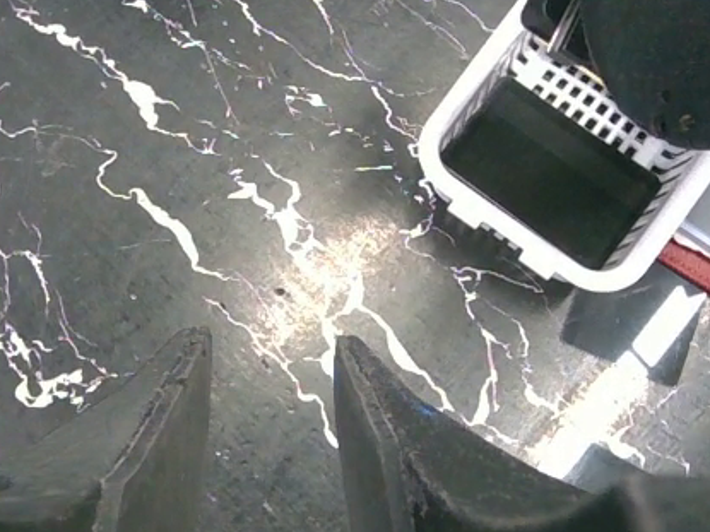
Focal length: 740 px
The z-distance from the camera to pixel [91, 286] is 335 millimetres.
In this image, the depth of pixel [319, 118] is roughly 359 millimetres.
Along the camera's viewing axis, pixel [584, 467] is 330 millimetres out.
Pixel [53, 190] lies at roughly 344 millimetres from the camera.
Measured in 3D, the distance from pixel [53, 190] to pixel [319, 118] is 133 millimetres.
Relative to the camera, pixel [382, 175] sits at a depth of 354 millimetres.
